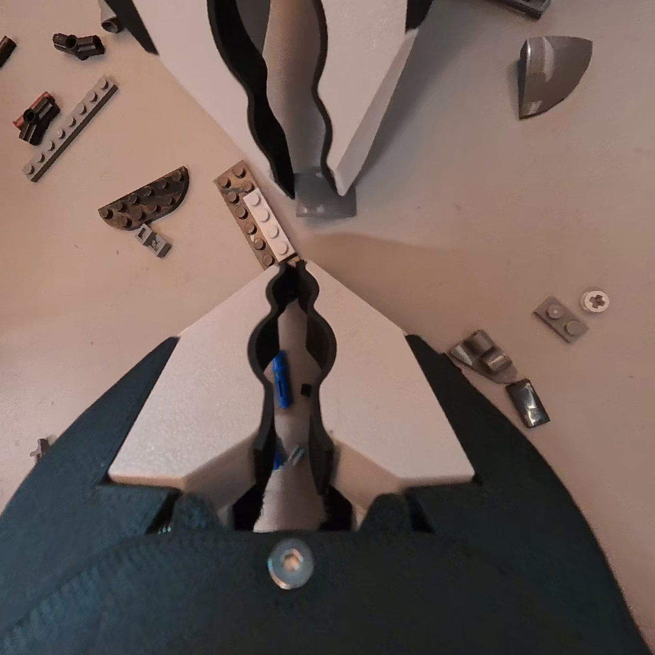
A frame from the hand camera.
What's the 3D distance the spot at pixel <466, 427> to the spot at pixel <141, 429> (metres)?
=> 0.062 m
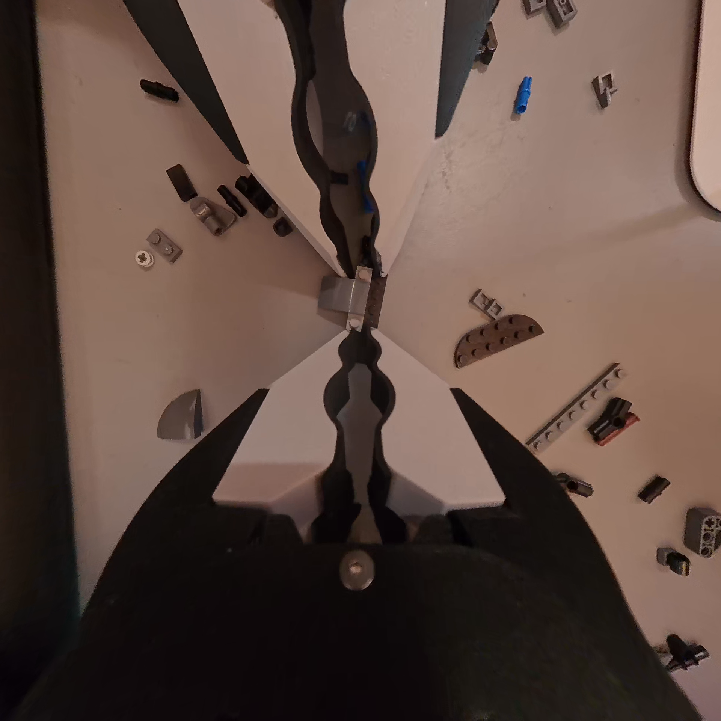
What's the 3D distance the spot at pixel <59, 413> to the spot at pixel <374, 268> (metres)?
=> 0.183 m
